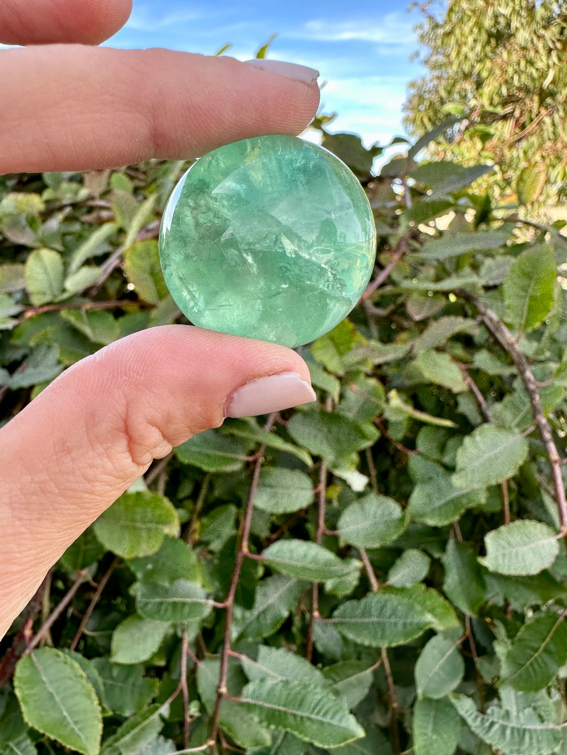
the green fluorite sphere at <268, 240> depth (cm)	13
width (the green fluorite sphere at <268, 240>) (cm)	3
